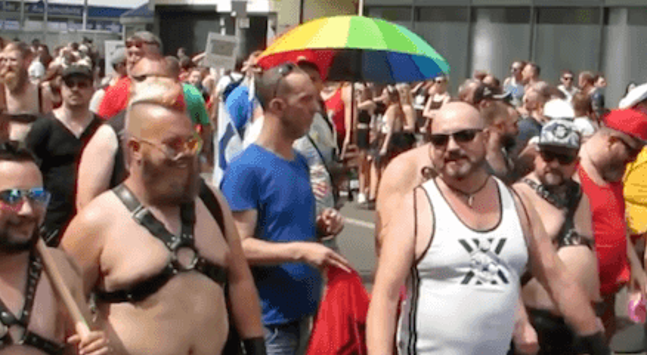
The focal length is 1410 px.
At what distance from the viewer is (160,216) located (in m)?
4.74

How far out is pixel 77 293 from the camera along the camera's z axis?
4.20 metres

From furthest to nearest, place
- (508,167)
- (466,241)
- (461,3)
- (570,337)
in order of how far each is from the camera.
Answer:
(461,3)
(508,167)
(570,337)
(466,241)

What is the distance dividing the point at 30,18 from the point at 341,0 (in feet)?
101

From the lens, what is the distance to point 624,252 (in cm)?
752

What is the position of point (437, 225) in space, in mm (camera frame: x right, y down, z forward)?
(401, 168, 4963)

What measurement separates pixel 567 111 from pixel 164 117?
582cm

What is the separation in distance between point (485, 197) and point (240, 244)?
896 mm

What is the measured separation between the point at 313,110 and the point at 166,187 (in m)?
1.35

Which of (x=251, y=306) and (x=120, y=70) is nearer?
(x=251, y=306)

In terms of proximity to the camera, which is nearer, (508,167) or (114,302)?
(114,302)

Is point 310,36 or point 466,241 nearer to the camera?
point 466,241

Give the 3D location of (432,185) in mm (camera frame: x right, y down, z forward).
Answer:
(392, 30, 5114)

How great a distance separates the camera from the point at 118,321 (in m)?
4.63

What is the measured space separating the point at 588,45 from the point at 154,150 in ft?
75.8

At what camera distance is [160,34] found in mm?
45544

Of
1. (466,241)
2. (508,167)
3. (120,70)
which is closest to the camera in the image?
(466,241)

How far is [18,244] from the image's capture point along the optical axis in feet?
13.0

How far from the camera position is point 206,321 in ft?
15.6

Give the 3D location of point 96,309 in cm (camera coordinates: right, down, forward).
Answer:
(-76, 44, 470)

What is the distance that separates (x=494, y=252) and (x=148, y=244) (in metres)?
1.22

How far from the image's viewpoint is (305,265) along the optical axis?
230 inches

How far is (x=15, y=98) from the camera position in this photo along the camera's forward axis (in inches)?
365
